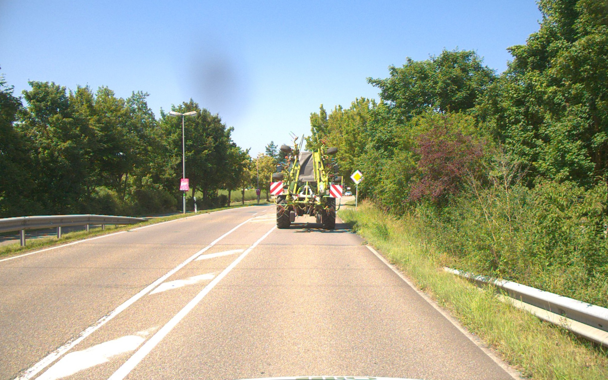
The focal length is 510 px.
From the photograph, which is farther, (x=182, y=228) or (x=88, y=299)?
(x=182, y=228)

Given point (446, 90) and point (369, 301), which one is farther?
point (446, 90)

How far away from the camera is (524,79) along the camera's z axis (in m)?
14.2

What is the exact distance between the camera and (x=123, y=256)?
1149 centimetres

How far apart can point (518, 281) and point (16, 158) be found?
24.0 m

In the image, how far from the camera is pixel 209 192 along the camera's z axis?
67.0 metres

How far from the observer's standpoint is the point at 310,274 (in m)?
9.07

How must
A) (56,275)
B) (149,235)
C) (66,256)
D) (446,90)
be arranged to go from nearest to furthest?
(56,275) → (66,256) → (149,235) → (446,90)

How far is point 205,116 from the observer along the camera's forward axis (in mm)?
55590

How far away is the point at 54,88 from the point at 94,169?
8.13m

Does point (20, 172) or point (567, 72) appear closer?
point (567, 72)

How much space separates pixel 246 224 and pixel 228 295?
14717 mm

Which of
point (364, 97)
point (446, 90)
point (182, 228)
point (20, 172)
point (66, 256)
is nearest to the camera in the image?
point (66, 256)

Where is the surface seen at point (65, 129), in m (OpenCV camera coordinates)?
(-12.87, -2.87, 27.01)

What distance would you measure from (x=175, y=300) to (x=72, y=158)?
23.6 meters

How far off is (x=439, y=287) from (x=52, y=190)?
25.0 metres

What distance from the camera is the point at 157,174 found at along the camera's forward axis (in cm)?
4860

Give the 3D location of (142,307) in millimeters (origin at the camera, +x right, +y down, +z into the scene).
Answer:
(-2137, 1479, 6585)

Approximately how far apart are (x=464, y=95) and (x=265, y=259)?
65.8 ft

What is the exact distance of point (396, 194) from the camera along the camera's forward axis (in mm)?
21559

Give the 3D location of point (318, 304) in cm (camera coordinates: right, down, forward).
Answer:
(13, 151, 691)

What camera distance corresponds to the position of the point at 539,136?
1571cm

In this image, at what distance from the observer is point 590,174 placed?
12.7m
